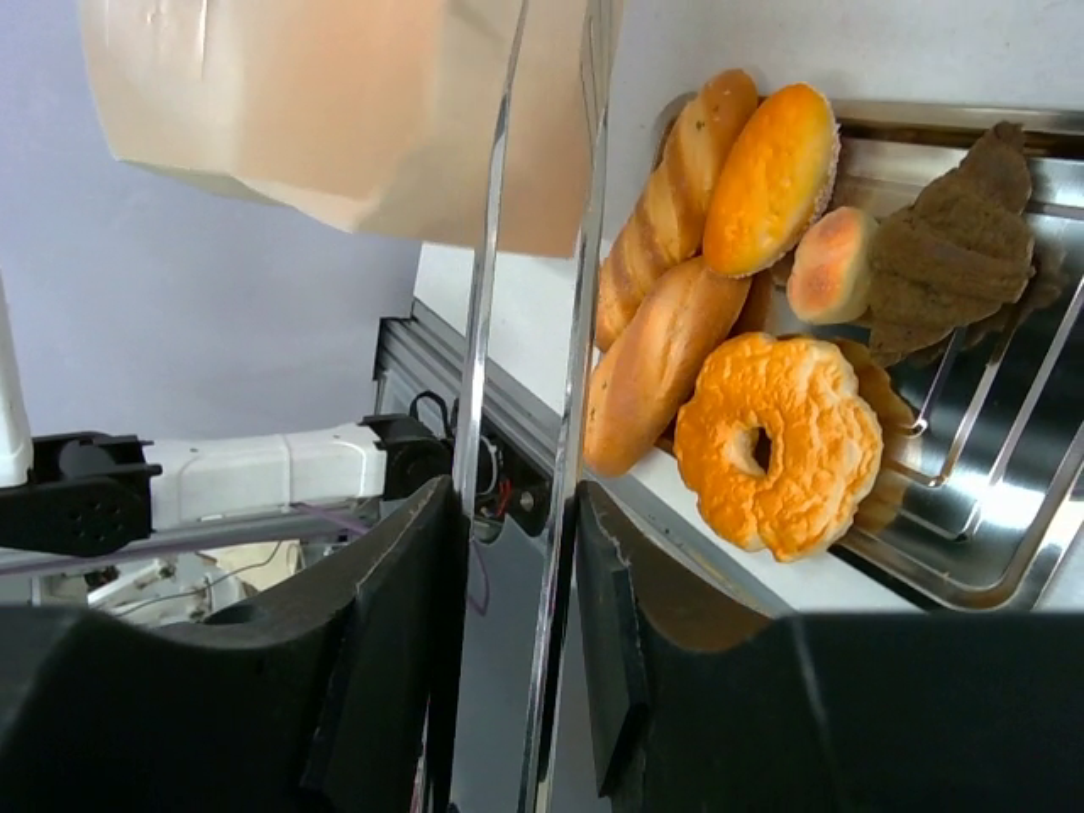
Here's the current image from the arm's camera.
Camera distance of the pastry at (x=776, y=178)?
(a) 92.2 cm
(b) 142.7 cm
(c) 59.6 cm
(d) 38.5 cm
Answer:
d
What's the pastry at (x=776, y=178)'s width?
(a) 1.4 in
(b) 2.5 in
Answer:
b
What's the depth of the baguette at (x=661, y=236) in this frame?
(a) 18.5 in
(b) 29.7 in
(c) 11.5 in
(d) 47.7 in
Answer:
a
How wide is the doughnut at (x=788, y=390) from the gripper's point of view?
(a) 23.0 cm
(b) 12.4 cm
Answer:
b
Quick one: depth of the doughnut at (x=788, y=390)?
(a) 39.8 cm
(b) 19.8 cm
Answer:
a
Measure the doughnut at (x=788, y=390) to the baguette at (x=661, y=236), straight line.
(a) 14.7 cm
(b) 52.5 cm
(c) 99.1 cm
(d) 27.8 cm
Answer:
a
